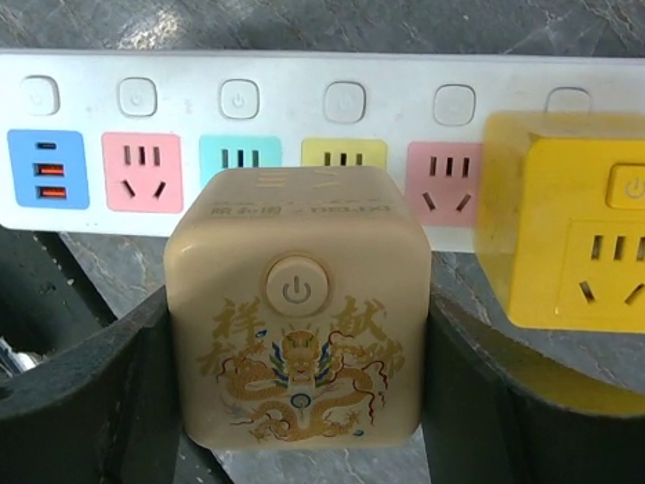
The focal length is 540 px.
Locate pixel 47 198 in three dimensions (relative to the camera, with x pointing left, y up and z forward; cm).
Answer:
(11.9, 1.9, 23.0)

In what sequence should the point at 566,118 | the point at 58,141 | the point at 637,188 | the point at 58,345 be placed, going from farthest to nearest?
the point at 58,345, the point at 58,141, the point at 566,118, the point at 637,188

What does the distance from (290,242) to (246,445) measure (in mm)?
50

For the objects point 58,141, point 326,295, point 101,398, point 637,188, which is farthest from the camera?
point 58,141

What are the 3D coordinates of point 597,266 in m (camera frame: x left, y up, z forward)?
(-0.080, -0.007, 0.159)

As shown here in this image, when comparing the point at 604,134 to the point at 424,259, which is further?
the point at 604,134

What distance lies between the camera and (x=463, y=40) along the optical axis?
0.735ft

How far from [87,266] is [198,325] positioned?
0.18 meters

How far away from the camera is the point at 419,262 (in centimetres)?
11.2

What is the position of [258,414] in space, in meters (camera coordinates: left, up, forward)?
(0.014, -0.038, 0.122)

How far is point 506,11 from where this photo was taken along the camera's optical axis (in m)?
0.22

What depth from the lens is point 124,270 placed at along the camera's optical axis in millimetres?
272

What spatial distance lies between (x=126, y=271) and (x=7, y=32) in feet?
0.41

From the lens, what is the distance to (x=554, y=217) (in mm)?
155

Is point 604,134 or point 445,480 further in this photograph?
point 604,134

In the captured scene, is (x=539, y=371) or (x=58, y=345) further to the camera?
(x=58, y=345)

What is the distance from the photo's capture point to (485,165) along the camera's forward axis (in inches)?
7.94

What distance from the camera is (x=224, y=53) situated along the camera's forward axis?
0.675 feet

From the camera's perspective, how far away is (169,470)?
0.12m

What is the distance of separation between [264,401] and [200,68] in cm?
13.9

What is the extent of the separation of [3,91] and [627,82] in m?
0.24

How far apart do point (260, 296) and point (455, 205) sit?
0.411 ft

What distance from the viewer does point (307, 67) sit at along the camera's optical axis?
0.20 metres
